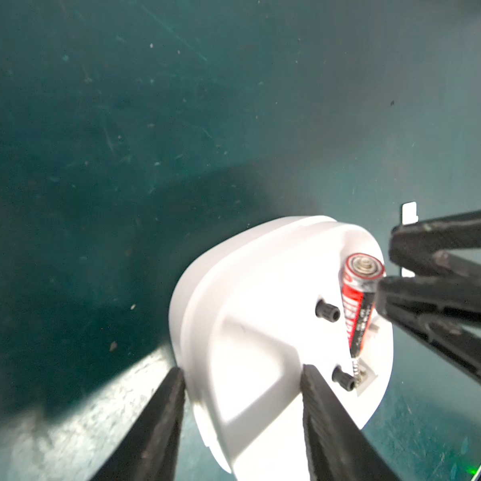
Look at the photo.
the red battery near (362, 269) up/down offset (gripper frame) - up 1.1in
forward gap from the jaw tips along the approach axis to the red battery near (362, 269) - 1.0in
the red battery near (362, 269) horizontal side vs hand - right
